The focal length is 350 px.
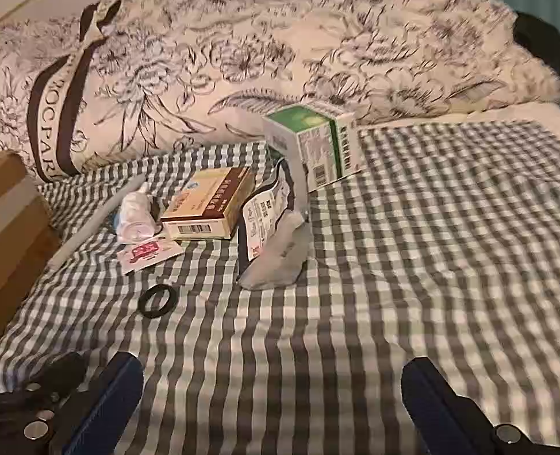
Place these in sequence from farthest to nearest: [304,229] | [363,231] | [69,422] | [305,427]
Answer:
[363,231] > [304,229] > [305,427] > [69,422]

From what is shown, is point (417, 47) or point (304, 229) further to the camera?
point (417, 47)

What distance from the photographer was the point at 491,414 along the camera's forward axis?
0.162 meters

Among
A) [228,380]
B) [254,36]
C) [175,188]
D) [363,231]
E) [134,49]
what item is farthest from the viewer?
[134,49]

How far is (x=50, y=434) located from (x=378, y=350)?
20.5 cm

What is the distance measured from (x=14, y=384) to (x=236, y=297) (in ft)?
0.738

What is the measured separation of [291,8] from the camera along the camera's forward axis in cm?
56.3

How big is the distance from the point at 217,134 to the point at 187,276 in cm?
26.4

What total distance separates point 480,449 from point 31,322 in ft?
1.278

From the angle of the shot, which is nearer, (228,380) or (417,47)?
(228,380)

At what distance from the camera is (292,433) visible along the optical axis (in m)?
0.189

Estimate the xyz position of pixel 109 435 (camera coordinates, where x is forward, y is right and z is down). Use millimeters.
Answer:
(74, -45, 54)

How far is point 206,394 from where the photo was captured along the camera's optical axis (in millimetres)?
215

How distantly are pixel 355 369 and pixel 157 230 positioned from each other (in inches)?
10.41

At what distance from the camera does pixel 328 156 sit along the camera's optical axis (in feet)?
1.246

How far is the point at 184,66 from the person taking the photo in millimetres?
516

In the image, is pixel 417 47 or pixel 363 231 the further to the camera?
pixel 417 47

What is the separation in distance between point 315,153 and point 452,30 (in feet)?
1.359

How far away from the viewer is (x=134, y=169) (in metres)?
0.519

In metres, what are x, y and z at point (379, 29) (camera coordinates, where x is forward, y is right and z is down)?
(0.510, 0.164, -0.332)

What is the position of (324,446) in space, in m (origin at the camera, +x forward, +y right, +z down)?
(0.178, 0.027, 0.127)

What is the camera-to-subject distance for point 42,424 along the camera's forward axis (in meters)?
0.061

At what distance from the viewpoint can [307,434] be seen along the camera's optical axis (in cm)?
18.6
